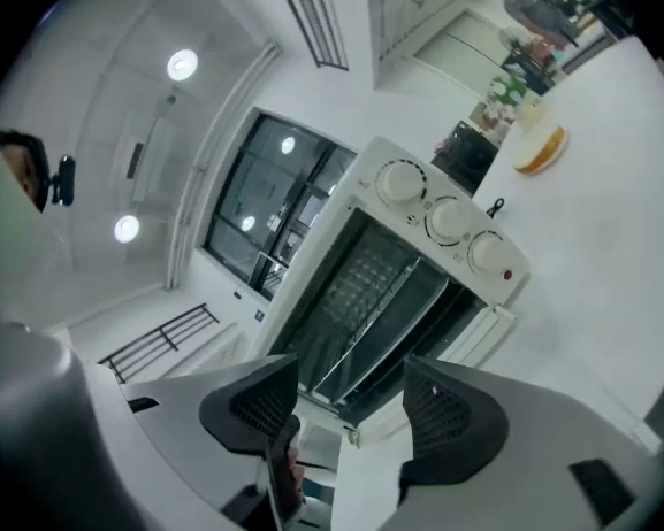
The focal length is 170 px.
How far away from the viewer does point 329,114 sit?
2486 mm

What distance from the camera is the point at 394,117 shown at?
88.20 inches

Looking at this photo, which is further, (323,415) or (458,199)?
(323,415)

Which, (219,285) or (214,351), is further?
(219,285)

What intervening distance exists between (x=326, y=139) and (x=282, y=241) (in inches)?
82.65

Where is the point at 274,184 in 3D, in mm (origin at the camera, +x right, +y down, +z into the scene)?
(-1158, -1619, 3264)

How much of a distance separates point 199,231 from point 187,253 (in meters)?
0.66

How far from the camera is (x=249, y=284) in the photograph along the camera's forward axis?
375.7cm

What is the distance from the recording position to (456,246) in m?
0.16

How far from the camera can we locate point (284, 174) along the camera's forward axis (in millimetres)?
3175

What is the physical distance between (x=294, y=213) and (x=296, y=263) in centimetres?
327.1

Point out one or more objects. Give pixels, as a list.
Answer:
- wire rack [366,274]

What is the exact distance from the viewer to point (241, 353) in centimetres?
382.9

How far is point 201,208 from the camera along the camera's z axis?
11.106ft

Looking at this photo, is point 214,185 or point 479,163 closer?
point 479,163

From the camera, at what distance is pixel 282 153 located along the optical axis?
3.12m

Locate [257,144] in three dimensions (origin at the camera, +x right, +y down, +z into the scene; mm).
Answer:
(-1634, -2606, 3221)

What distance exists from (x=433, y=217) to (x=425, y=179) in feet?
0.13
